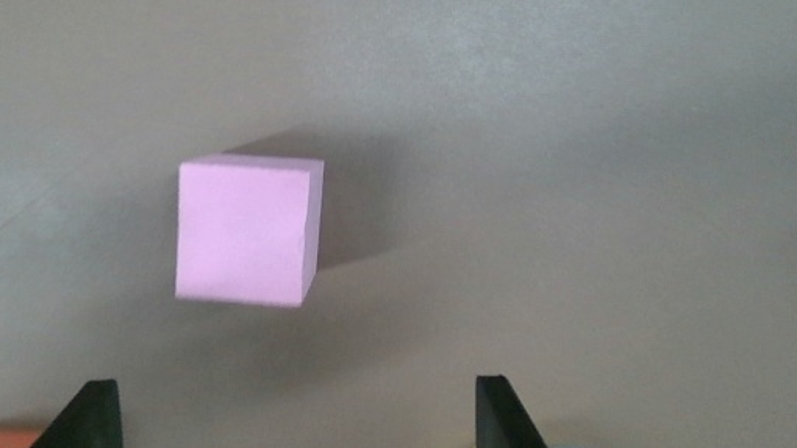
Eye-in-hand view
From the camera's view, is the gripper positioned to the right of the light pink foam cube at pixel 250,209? yes
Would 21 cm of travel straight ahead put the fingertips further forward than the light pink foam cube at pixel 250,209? yes
